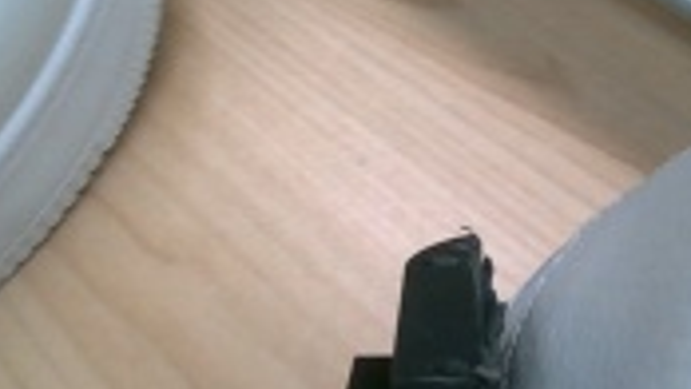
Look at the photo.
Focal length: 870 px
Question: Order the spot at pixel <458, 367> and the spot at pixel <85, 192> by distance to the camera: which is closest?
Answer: the spot at pixel <458, 367>

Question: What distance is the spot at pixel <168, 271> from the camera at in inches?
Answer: approximately 8.2 inches

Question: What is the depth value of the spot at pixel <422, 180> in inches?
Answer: approximately 8.0 inches

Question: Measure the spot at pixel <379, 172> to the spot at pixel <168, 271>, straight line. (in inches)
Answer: approximately 2.1 inches

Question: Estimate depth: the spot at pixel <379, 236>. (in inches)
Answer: approximately 7.8 inches

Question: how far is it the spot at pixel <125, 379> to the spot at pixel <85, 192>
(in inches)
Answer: approximately 2.0 inches

